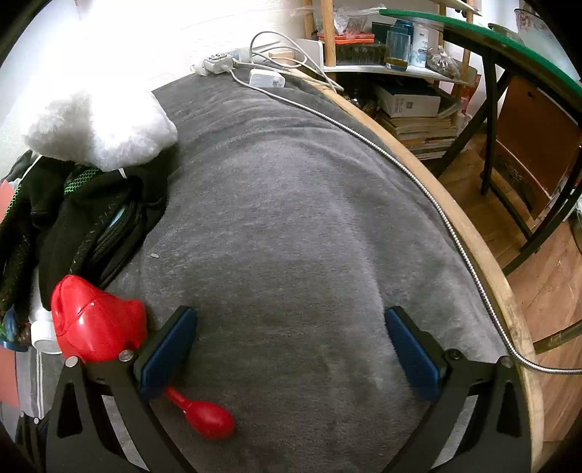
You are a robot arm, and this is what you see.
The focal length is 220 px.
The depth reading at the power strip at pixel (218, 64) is 11.4 inches.
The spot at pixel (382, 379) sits 2.9 inches from the camera.
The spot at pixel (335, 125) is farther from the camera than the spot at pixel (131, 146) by 3.5 inches.
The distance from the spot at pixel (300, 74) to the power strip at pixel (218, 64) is 6.3 inches.
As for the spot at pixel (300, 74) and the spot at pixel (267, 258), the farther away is the spot at pixel (300, 74).
